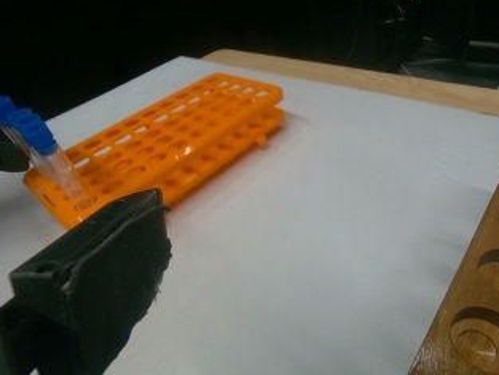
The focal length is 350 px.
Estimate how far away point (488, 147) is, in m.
0.323
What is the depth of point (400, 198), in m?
0.291
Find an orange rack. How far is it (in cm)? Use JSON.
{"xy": [165, 147], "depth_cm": 32.1}
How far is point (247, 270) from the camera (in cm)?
25.8
